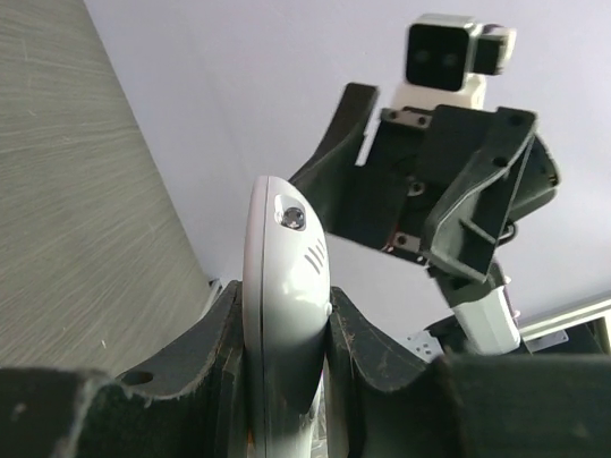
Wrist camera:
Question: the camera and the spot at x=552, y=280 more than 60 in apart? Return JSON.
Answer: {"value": false}

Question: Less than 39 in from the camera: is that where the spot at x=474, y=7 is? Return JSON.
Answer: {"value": true}

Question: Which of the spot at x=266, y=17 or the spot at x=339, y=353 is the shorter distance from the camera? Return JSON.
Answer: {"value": "spot at x=339, y=353"}

